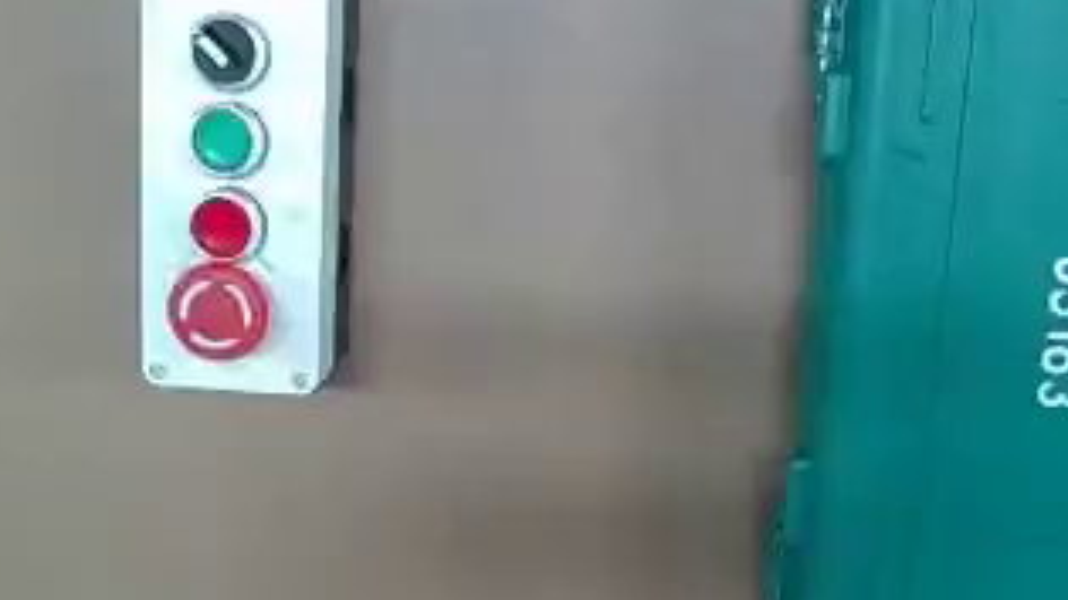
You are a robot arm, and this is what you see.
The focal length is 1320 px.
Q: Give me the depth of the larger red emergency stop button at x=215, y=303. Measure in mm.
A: 508 mm
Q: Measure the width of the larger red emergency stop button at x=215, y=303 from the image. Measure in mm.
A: 38 mm
